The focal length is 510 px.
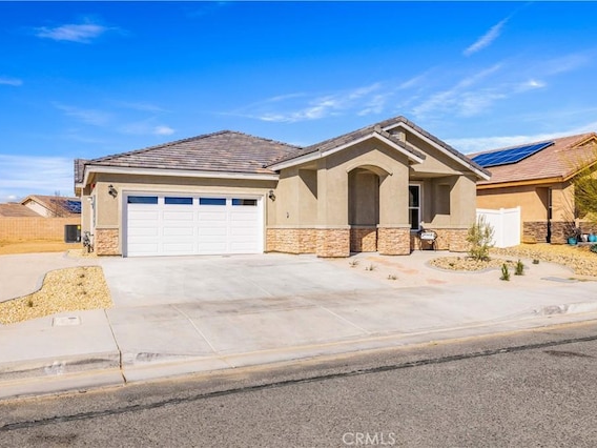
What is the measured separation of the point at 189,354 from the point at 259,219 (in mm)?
13582

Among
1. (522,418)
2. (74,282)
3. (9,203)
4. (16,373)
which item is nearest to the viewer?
(522,418)

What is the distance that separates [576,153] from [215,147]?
1867 centimetres

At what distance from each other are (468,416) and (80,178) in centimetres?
2513

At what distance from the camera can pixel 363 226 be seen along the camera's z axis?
67.8 feet

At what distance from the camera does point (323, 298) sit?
11.9m

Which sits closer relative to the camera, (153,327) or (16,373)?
(16,373)

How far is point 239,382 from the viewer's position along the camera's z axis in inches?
252

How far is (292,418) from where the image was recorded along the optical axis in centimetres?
516

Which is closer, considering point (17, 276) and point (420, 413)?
point (420, 413)

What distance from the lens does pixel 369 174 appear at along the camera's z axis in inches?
826

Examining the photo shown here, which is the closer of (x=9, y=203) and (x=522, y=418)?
(x=522, y=418)

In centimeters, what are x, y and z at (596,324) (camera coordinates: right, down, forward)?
(582, 196, 1002)

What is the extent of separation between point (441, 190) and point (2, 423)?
67.8 ft

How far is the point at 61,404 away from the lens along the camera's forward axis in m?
5.61

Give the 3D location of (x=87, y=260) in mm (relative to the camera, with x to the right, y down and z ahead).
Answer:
(-7256, 1248, 17564)

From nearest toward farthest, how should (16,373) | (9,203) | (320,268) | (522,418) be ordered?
(522,418), (16,373), (320,268), (9,203)

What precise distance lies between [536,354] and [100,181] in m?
15.5

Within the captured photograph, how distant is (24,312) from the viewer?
990cm

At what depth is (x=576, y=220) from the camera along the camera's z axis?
2538 cm

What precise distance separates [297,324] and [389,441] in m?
4.88

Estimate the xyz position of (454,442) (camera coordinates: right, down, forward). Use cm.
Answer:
(140, 196, 461)

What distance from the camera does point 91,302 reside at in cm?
1082
